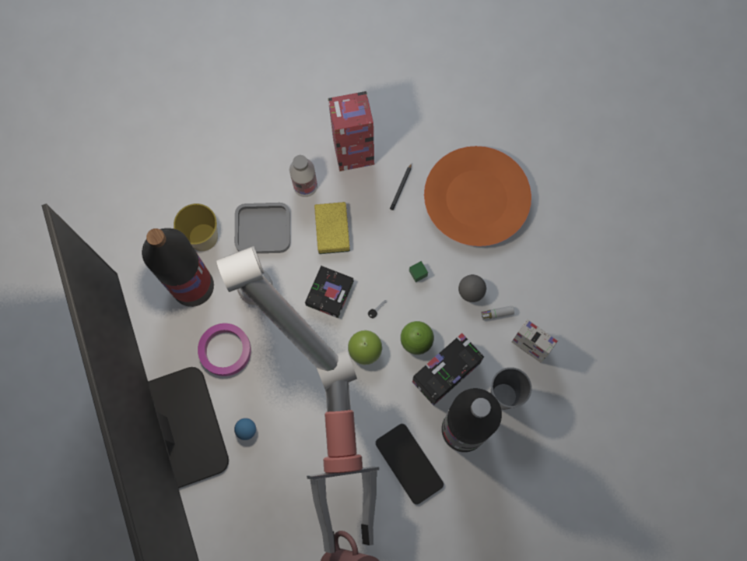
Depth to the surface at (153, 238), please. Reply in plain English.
The depth of the surface at (153, 238) is 149 centimetres.
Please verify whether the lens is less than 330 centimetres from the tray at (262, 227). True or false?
True.
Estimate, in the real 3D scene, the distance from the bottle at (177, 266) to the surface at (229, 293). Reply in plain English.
In the real scene, the bottle at (177, 266) and the surface at (229, 293) are separated by 24 centimetres, point to point.
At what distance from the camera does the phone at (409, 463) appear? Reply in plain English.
The depth of the phone at (409, 463) is 168 centimetres.
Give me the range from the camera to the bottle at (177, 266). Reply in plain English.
The scene depth at the bottle at (177, 266) is 155 centimetres.
